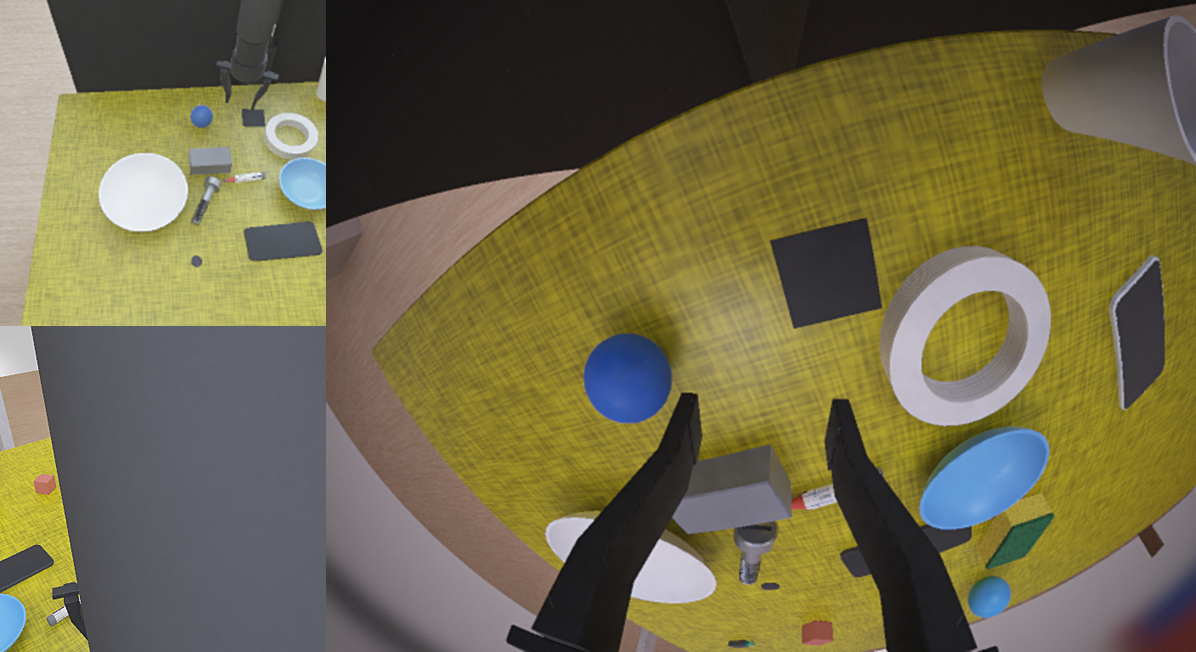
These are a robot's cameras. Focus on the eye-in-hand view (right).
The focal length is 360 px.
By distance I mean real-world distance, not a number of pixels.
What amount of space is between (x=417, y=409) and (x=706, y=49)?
0.620 metres

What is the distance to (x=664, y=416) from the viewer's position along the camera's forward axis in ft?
0.809

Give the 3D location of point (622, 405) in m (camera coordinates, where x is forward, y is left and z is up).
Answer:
(0.178, 0.072, -0.042)

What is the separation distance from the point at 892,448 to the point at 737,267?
0.177m

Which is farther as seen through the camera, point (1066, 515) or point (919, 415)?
point (1066, 515)

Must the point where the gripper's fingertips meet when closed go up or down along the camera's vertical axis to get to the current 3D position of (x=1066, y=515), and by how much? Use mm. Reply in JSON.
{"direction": "down", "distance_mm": 217}

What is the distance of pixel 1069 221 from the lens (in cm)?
17.2

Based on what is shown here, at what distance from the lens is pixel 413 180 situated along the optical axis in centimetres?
29.9

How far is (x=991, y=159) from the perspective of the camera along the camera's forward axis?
0.163 meters

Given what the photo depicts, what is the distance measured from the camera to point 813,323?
20.9 centimetres

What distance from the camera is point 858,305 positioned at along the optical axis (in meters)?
0.203

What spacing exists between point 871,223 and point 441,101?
1.315 feet

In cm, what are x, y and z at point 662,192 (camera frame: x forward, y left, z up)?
(18.1, 5.3, 7.2)

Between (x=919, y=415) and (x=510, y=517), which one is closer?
(x=919, y=415)

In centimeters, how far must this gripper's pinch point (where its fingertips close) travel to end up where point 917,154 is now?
15.4

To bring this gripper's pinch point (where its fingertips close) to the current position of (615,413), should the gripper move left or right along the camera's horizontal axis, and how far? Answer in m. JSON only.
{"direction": "left", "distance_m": 0.080}

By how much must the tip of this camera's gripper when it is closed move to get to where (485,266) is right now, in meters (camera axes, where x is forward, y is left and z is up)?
(0.061, 0.194, 0.078)

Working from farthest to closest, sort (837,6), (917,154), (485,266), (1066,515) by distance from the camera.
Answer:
(837,6) > (1066,515) > (485,266) > (917,154)

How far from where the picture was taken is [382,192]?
254 mm

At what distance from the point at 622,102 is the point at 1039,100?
2.008 ft

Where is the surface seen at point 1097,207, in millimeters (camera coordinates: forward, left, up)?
(164, -231, 82)

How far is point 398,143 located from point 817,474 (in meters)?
0.521

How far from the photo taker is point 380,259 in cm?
104.2

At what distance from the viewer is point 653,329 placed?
217 mm

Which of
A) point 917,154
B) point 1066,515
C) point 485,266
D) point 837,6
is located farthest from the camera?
point 837,6

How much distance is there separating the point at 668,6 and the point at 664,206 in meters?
0.289
